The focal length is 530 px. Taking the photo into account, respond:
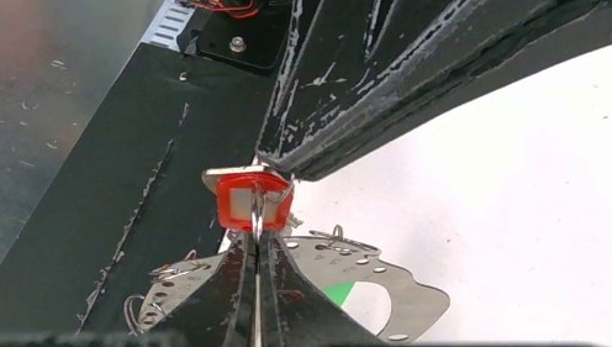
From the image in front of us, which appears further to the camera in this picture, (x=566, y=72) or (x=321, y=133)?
(x=566, y=72)

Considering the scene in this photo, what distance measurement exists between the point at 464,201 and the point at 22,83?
1.166ft

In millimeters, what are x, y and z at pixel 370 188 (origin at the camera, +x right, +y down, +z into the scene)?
(47, 11, 403)

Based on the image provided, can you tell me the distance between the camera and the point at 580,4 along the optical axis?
3.78 inches

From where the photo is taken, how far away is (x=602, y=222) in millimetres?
418

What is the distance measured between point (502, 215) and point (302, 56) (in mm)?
322

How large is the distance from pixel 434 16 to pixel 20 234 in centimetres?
32.6

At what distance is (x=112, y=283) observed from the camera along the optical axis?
13.06 inches

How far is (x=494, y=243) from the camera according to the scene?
15.46 inches

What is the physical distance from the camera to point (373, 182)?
406 millimetres

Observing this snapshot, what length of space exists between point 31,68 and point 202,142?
158 millimetres

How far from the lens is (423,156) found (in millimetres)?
427

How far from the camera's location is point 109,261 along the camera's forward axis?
0.339 m

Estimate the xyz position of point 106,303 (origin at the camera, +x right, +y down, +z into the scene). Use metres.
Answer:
(-0.126, 0.082, 0.325)

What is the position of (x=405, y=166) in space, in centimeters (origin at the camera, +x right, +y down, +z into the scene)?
(7.6, -0.6, 41.9)

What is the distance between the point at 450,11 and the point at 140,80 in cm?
36.6

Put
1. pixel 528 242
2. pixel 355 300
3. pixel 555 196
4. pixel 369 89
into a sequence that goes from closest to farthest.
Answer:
pixel 369 89 → pixel 355 300 → pixel 528 242 → pixel 555 196

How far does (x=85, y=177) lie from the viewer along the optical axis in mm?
369

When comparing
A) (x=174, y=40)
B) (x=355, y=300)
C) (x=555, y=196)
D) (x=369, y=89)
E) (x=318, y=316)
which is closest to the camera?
(x=318, y=316)

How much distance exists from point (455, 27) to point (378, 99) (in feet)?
0.069

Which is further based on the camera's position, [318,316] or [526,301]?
[526,301]

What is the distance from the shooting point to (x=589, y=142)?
461 millimetres

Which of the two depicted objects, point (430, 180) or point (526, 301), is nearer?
point (526, 301)
